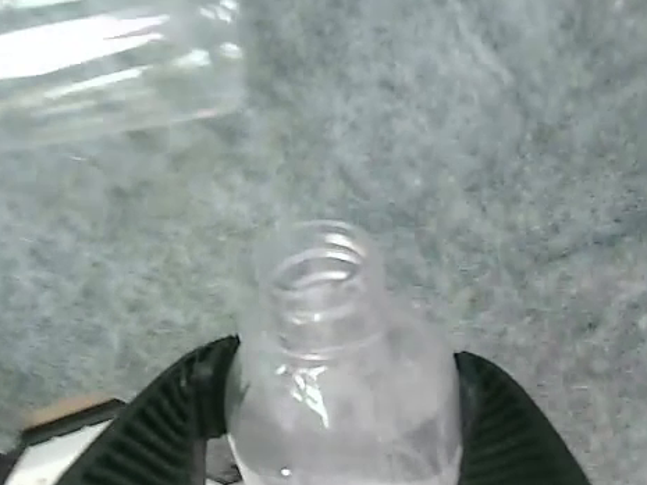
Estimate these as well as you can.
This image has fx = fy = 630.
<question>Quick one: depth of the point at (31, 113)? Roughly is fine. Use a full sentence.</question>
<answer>The estimated depth of the point at (31, 113) from the camera is 0.19 meters.</answer>
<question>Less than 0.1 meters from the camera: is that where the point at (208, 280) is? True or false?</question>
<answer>False.</answer>
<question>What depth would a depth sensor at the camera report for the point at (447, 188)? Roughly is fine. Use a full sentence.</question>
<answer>The point at (447, 188) lies at roughly 0.19 meters from the camera.</answer>
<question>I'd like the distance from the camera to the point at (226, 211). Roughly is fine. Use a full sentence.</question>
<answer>Measured from the camera, the point at (226, 211) is 0.20 meters away.</answer>
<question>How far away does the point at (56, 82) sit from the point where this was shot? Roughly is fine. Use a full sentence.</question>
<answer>The camera sees the point at (56, 82) at a depth of 0.18 meters.</answer>
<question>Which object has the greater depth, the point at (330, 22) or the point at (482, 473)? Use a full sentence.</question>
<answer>As for the point at (330, 22) and the point at (482, 473), the farther away is the point at (330, 22).</answer>
